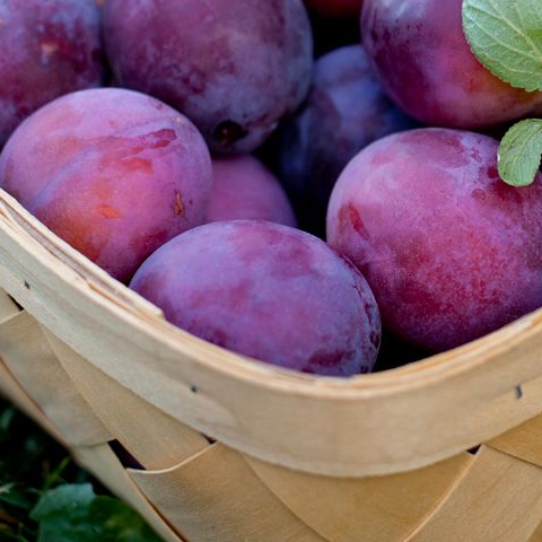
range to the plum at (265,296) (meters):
0.384
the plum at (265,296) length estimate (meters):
0.050
